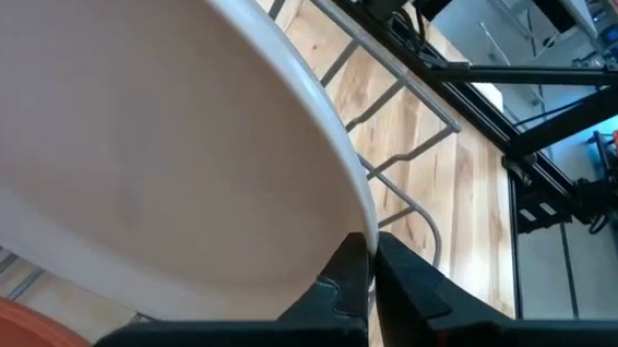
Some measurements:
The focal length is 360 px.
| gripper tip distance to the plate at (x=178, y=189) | 8.1 centimeters |
